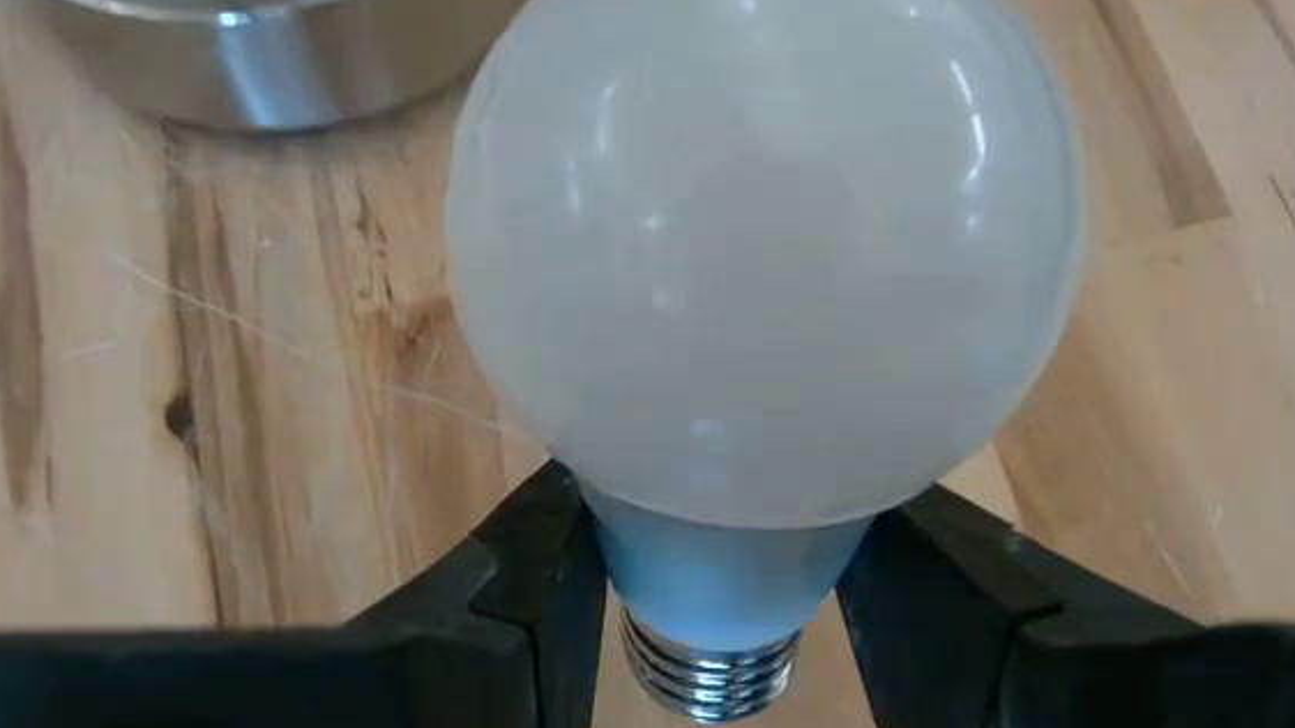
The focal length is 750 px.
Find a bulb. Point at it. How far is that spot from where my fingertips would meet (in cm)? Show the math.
Where the fingertips would meet: at (724, 483), depth ≈ 10.9 cm
Bulb: at (768, 213), depth ≈ 5.8 cm
Forward = object depth - fingertip depth = 5.8 - 10.9 = -5.1 cm
Right of the fingertips ≈ -0.1 cm
Down from the fingertips ≈ -3.0 cm
Straight-line distance = √(forward² + right² + down²) = √((-5.1)² + (-0.1)² + (-3.0)²) = 5.9 cm
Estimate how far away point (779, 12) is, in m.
0.06
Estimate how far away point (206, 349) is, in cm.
16.3
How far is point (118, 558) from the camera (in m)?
0.15
